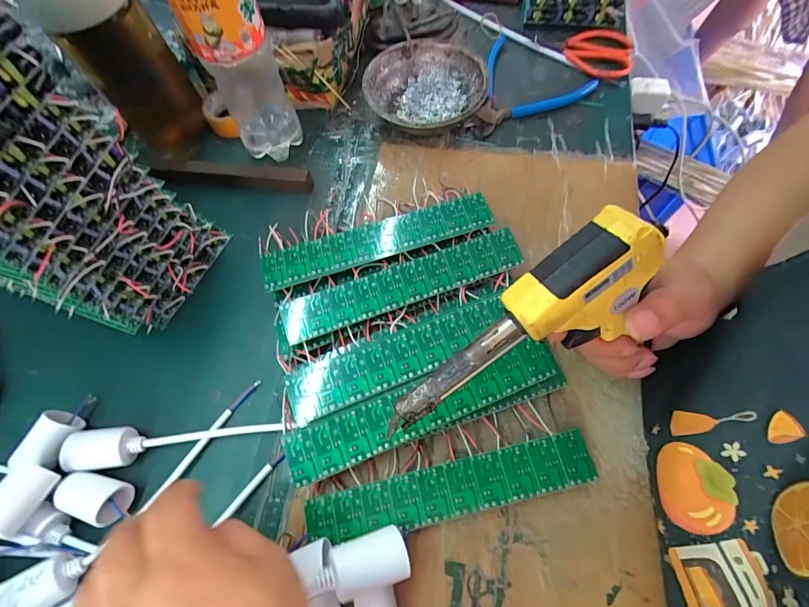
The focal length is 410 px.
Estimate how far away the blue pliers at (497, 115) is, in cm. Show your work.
Edges: (493, 43), (594, 91)
Physical size parallel to the image plane ≈ 12.7 cm
Size in pixels = √((594 - 493)² + (91 - 43)²) = 112 px
Distance from the camera = focal length × physical size / size in pixels = 410 × 12.7 / 112 = 46.5 cm
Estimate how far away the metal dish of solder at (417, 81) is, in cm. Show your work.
Edges: (361, 87), (488, 87)
Physical size parallel to the image plane ≈ 13.6 cm
Size in pixels = 488 - 361 = 127 px
Distance from the camera = focal length × physical size / size in pixels = 410 × 13.6 / 127 = 43.9 cm
